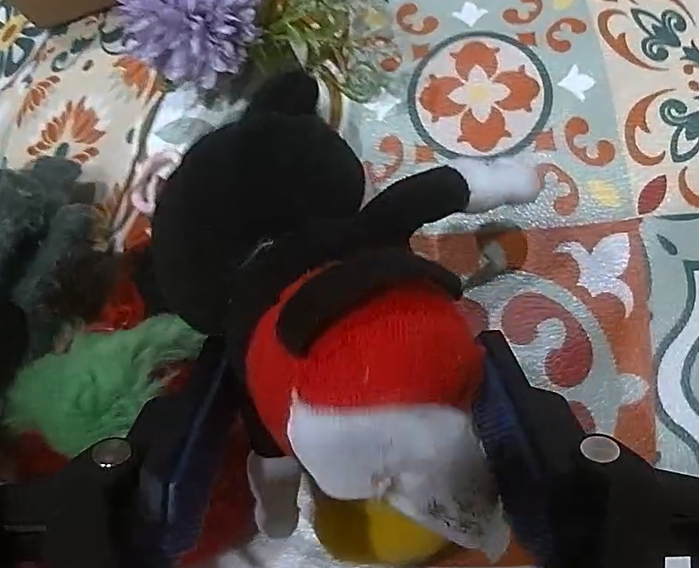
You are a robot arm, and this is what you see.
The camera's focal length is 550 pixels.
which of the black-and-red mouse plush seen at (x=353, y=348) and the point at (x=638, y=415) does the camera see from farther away the point at (x=638, y=415)
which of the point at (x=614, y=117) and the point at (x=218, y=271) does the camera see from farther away the point at (x=614, y=117)
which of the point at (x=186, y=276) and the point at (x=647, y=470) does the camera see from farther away the point at (x=186, y=276)
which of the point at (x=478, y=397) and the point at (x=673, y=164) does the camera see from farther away the point at (x=673, y=164)
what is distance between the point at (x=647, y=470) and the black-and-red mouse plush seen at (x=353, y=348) 5.3 centimetres
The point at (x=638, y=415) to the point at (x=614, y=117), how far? 9.4 centimetres
